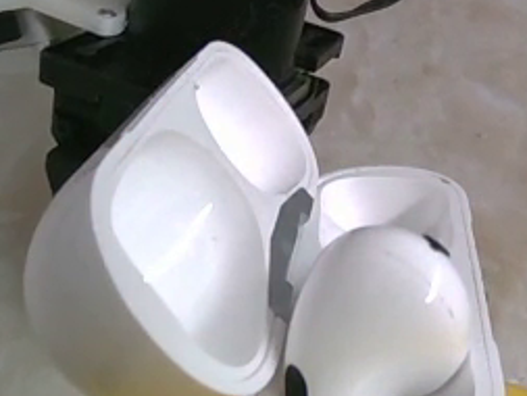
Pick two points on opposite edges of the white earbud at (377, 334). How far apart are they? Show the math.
Actual size ~ 1.5 cm
Opposite edges: (288, 334), (469, 334)
Apparent size = 469 - 288 = 181 px
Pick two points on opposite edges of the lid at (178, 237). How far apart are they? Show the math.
Actual size ~ 2.2 cm
Opposite edges: (95, 154), (279, 338)
Apparent size = sqrt((279 - 95)**2 + (338 - 154)**2) = 260 px
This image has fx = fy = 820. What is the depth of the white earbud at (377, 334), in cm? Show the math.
Distance = focal length * actual size / apparent size = 820 * 1.5 / 181 = 6.8 cm
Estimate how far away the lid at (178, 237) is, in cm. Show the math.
Distance = focal length * actual size / apparent size = 820 * 2.2 / 260 = 6.9 cm
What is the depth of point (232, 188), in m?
0.080
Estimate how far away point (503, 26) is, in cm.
52.6
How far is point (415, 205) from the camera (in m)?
0.105
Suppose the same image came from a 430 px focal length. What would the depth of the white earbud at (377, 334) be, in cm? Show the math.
Distance = focal length * actual size / apparent size = 430 * 1.5 / 181 = 3.6 cm
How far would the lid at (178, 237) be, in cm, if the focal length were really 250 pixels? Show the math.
Distance = focal length * actual size / apparent size = 250 * 2.2 / 260 = 2.1 cm
